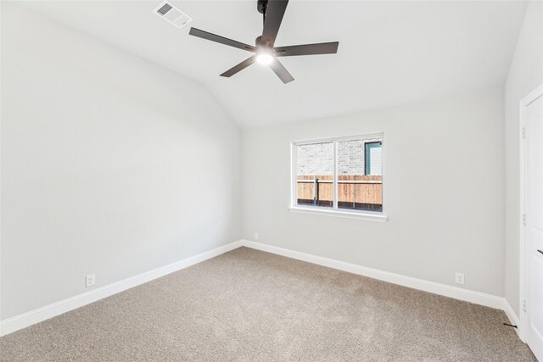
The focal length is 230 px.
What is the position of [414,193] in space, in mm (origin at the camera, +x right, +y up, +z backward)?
(1782, -159, -2926)

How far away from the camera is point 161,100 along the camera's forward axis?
3.27 m

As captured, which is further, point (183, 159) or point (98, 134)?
point (183, 159)

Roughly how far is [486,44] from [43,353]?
459 cm

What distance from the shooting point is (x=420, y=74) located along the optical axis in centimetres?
258

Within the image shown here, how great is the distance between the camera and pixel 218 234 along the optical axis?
417 centimetres

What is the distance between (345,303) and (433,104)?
2.53m

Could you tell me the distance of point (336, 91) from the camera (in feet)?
10.3

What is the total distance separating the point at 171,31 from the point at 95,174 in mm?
1782

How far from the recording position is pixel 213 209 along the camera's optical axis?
13.3 feet

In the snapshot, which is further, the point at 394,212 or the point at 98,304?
the point at 394,212

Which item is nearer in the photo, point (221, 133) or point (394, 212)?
point (394, 212)

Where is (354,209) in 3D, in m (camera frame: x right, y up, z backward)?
(1.27, -0.44, -3.59)

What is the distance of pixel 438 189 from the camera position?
2.76m

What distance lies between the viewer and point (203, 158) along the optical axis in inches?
153

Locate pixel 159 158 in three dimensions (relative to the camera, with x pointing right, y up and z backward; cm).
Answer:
(-156, 32, -326)

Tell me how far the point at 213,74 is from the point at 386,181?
2842 mm

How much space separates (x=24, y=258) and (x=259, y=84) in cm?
325

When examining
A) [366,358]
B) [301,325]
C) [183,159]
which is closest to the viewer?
[366,358]

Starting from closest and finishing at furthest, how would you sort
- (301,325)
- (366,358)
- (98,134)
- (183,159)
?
(366,358) < (301,325) < (98,134) < (183,159)

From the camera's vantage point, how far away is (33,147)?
223 centimetres

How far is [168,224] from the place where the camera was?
11.1 ft

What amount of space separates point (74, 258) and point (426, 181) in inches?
160
